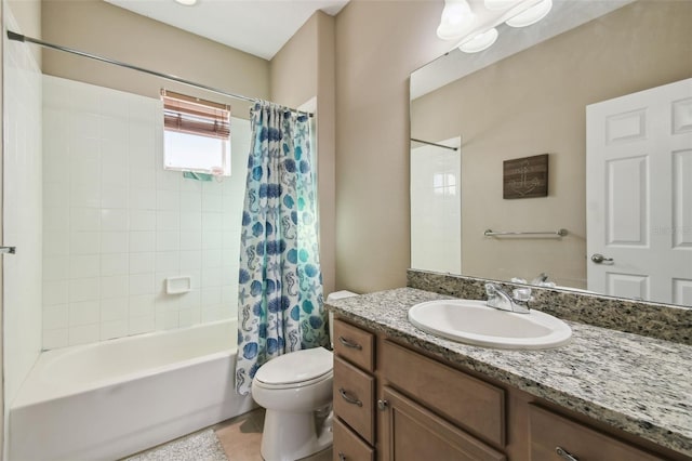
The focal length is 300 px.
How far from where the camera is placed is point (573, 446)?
57 centimetres

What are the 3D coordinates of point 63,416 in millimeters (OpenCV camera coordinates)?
(-1320, 866, 1385)

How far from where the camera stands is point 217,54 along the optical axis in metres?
2.50

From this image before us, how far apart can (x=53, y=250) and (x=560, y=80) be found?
2820 millimetres

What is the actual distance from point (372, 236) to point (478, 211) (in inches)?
27.3

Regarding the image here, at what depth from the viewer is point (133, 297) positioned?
6.98ft

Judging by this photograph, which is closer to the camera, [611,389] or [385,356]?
[611,389]

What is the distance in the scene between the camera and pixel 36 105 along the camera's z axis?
67.6 inches

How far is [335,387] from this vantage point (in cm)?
123

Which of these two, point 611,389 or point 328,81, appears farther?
point 328,81

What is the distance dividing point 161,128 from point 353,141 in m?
1.47

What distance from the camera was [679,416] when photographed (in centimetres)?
49

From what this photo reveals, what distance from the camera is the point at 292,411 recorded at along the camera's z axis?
4.88ft

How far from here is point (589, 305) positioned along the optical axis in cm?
98

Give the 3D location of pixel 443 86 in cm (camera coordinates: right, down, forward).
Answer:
(48, -70, 144)

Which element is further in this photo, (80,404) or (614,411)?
(80,404)

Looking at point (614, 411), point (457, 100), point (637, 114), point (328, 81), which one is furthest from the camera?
point (328, 81)

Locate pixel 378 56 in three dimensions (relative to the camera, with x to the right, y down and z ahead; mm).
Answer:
(199, -1049, 1792)

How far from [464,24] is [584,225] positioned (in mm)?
1008

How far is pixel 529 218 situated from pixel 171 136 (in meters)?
2.43

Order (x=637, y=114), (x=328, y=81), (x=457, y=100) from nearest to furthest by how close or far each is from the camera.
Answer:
(x=637, y=114) → (x=457, y=100) → (x=328, y=81)

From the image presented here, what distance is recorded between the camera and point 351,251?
2.05m

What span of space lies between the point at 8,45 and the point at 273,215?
1402 millimetres
